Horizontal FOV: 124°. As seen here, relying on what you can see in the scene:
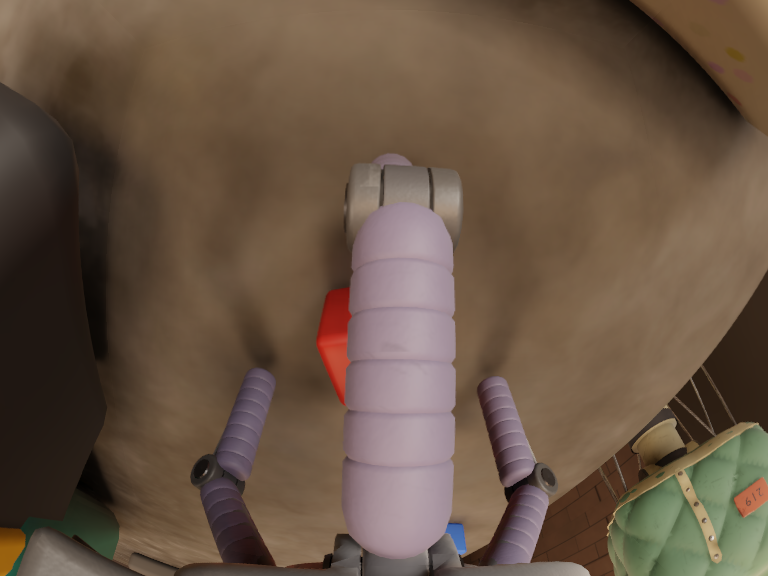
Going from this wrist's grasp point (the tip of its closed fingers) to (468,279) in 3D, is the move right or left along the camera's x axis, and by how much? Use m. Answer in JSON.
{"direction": "right", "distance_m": 0.032}

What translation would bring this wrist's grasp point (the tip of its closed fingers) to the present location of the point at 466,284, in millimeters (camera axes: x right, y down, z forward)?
(31, -17, -2)

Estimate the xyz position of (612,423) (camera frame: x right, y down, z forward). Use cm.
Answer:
(14.9, 8.9, 18.6)

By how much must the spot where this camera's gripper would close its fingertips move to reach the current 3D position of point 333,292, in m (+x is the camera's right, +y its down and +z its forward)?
(-0.017, -0.014, -0.006)

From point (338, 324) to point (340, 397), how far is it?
28 millimetres

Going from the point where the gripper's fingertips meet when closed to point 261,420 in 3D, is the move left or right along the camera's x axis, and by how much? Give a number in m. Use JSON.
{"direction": "left", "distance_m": 0.045}

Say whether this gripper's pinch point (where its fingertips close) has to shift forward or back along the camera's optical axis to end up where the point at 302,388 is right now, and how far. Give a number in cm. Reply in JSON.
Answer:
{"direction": "forward", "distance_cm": 2.7}

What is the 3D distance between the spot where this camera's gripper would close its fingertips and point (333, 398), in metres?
0.053

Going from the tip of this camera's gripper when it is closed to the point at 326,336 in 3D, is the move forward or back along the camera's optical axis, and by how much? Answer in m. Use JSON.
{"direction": "back", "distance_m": 0.026}

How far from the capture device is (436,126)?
0.320 feet

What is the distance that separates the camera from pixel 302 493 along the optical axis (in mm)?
222

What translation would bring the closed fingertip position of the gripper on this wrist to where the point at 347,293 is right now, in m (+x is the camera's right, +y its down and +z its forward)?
(-0.011, -0.014, -0.008)

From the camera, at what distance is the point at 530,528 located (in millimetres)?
82

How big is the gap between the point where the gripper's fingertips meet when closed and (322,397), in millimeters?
55

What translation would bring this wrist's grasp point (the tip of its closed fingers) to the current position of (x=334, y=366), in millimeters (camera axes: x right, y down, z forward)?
(-14, 9, -22)

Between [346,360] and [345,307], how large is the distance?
1.8cm

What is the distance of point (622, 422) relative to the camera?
18.7 centimetres

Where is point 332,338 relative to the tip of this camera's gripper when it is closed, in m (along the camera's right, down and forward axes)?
(-0.014, -0.001, -0.027)

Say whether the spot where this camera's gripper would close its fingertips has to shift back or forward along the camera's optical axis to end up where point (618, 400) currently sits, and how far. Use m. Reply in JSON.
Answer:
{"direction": "forward", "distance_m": 0.043}
